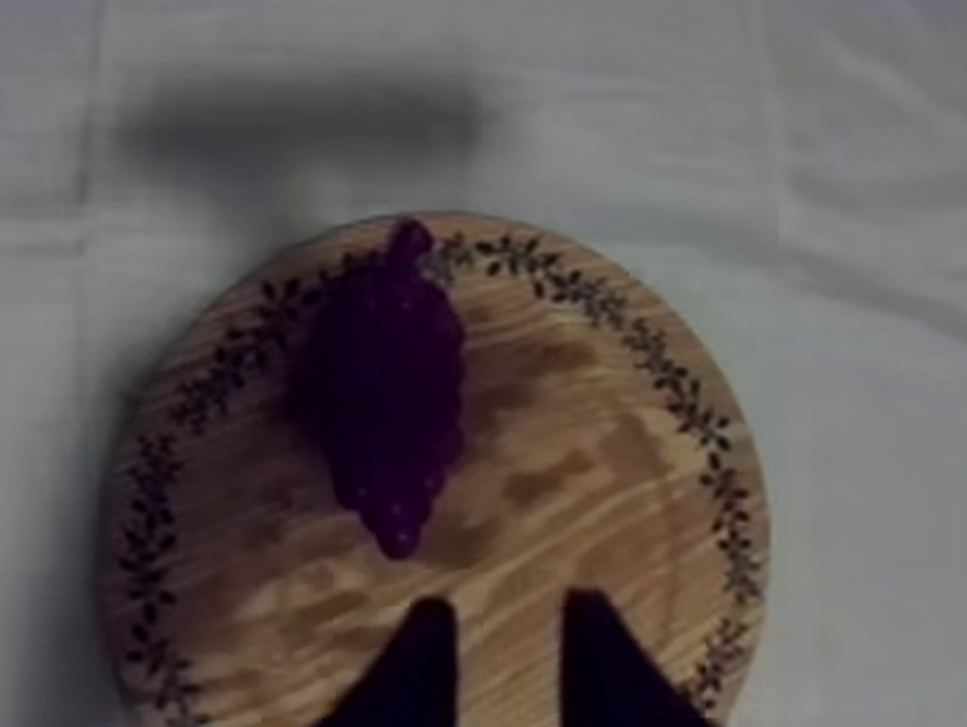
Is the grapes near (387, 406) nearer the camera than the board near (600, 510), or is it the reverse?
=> The grapes
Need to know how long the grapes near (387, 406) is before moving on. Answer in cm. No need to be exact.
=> 11cm
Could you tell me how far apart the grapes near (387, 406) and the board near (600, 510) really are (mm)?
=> 124mm
